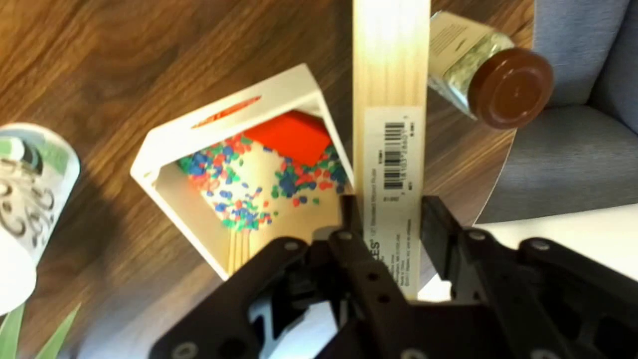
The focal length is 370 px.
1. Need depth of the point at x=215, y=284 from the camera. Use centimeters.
39.2cm.
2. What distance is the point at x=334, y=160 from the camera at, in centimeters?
30.8cm.
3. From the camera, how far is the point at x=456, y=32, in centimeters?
23.2cm.
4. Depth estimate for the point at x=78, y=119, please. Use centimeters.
26.8cm.
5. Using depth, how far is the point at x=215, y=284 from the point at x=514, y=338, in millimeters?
362mm.
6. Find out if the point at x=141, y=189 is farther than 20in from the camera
No.
